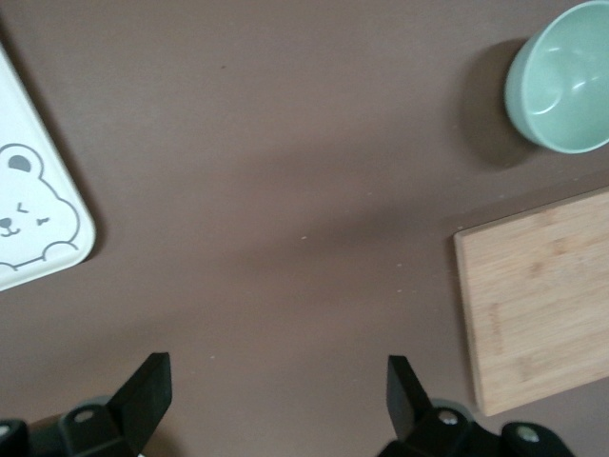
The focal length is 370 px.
Prompt: How much should the end effector move right or left, up or down, and forward or back to get to the pale green bowl located at 557,85?
(A) 9.9 inches to the right, 6.9 inches up, 8.1 inches forward (B) 9.9 inches to the left, 6.9 inches up, 8.1 inches forward (C) 9.9 inches to the right, 6.9 inches down, 8.1 inches forward (D) 9.9 inches to the left, 6.9 inches down, 8.1 inches forward
Response: A

Prompt: Is the wooden cutting board located at 534,267 less than 26 inches away from the gripper tips or not?
(A) No (B) Yes
Response: B

